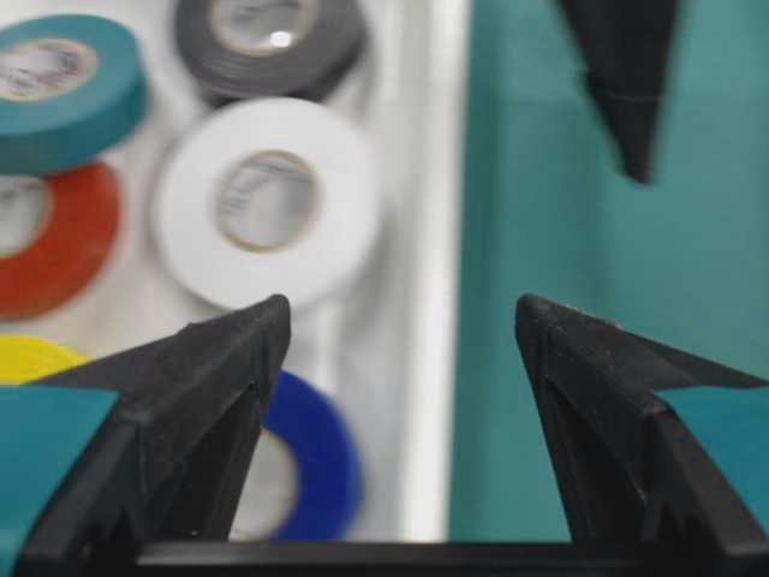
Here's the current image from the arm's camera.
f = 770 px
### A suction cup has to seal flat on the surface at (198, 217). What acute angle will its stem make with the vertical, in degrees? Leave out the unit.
2

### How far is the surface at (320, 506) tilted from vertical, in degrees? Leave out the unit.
88

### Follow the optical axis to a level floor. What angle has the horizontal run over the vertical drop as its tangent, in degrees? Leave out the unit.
16

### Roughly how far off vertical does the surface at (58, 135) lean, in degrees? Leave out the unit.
24

